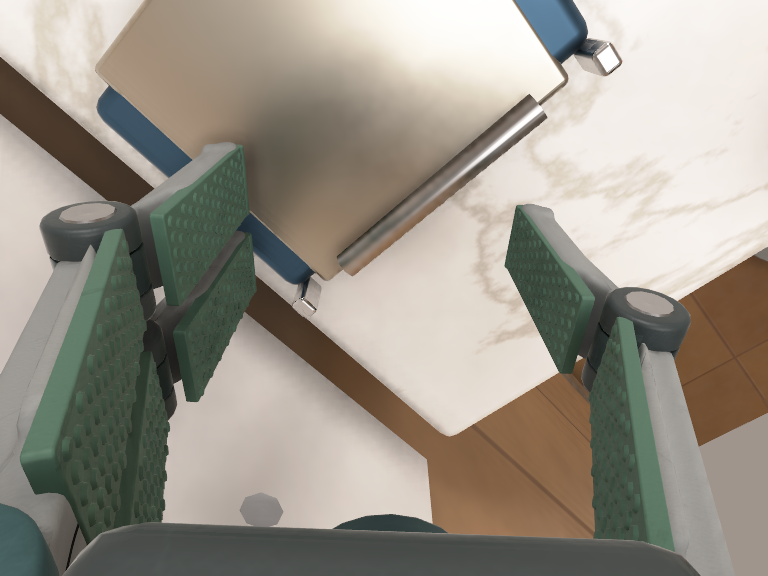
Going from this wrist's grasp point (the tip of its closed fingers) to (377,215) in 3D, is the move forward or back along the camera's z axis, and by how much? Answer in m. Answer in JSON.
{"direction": "forward", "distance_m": 0.033}

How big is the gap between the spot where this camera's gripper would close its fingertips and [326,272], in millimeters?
53

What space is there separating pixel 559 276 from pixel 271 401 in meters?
0.178

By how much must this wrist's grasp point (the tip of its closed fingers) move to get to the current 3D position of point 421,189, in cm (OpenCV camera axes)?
(1.6, -2.6, 2.3)

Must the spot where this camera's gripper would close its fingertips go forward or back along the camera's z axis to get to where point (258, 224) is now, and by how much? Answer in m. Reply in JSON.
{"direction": "forward", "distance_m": 0.035}

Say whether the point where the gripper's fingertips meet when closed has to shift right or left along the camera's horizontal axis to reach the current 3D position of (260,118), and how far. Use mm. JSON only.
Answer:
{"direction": "left", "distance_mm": 46}

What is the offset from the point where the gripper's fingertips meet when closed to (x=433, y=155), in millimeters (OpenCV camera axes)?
(21, -39, 20)

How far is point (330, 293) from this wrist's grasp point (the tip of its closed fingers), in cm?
11.9

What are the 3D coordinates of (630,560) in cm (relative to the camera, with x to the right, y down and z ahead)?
(1.2, 1.3, 2.4)

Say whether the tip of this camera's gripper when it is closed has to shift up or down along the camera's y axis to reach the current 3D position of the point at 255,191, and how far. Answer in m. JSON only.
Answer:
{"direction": "up", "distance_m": 0.026}

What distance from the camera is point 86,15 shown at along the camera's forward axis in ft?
0.715

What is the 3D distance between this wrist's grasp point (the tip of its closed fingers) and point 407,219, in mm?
31

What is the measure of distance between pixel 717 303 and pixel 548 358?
112.8 centimetres

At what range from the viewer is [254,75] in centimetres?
18.1

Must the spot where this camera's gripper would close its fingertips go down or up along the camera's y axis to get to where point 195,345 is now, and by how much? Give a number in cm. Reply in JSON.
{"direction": "down", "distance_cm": 3.0}

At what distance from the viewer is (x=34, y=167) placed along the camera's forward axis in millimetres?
235

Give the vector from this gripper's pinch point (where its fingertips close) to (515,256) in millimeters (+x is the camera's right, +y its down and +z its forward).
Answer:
(51, 2, 9)

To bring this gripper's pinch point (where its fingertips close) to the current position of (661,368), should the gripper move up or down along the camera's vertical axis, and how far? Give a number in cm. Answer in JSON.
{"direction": "down", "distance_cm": 3.2}

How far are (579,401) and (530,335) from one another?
1.001 metres

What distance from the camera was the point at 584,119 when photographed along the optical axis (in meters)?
0.239
